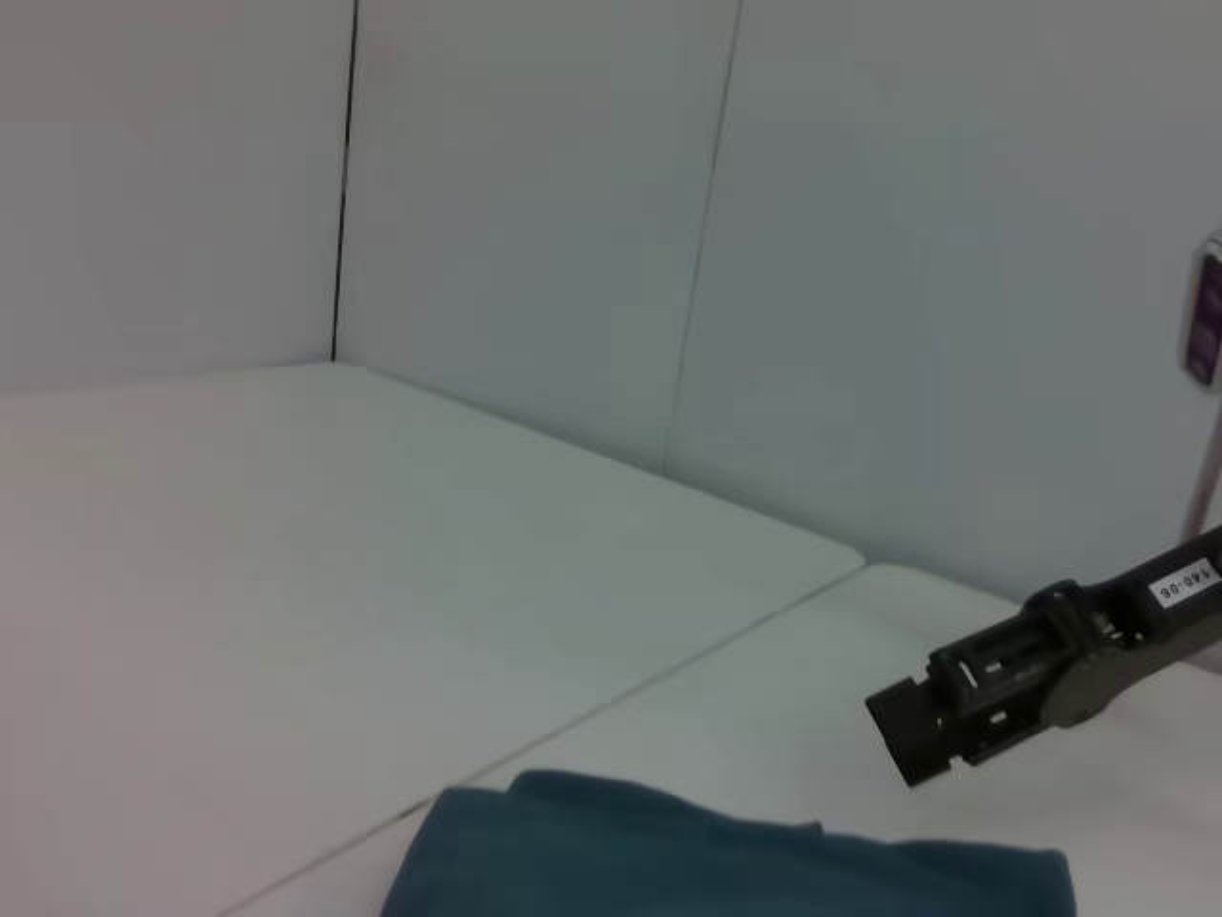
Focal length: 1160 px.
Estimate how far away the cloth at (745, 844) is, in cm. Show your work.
Actual size: about 22.8 cm
Edges: (413, 844), (982, 844)
Apparent size = 982 - 413 = 569 px
Distance = focal length * actual size / apparent size = 1160 * 22.8 / 569 = 46.5 cm
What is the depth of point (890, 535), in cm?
86.2
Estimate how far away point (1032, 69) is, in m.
0.74
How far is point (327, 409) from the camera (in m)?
0.99
